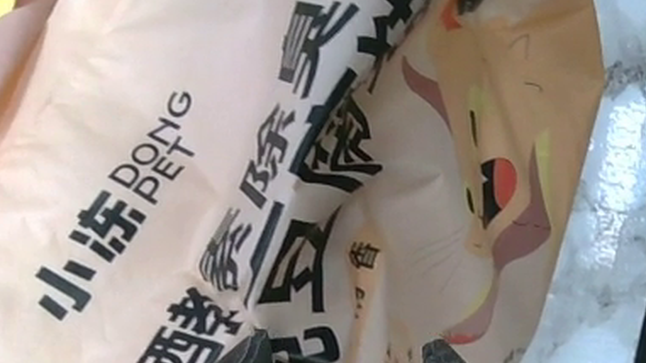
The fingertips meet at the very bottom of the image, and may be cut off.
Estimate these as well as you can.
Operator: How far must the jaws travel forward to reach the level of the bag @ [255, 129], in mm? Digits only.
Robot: 50
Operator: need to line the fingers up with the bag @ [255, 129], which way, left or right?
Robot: left
